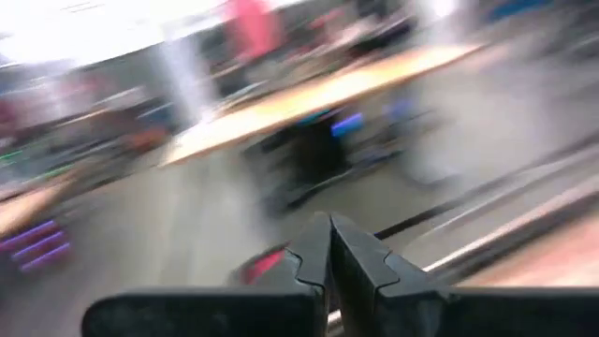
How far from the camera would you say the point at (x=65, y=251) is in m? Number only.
2.74

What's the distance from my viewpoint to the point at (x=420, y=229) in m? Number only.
1.67

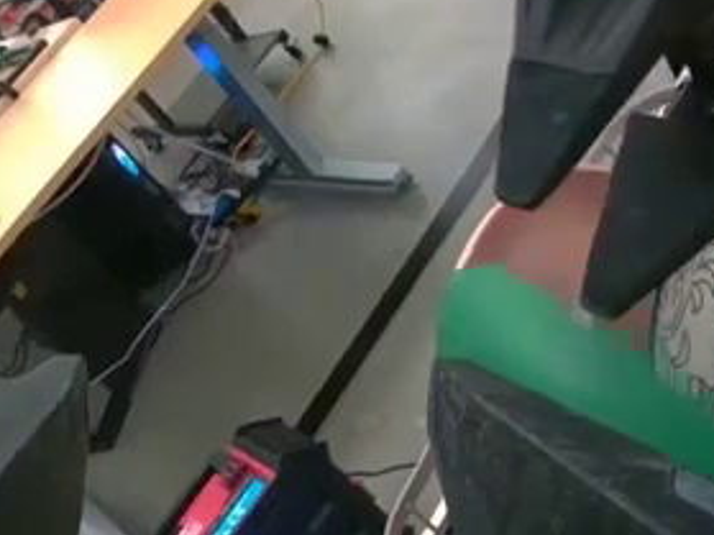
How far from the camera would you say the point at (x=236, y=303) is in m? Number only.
2.38

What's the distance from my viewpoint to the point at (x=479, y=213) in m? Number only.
2.07

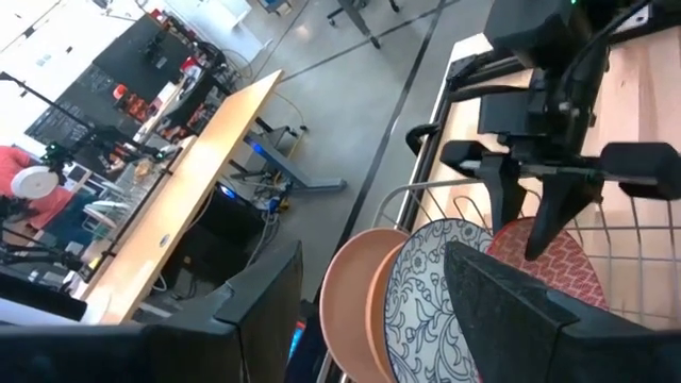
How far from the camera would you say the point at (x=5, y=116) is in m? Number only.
2.28

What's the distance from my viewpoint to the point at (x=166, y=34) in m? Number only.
2.55

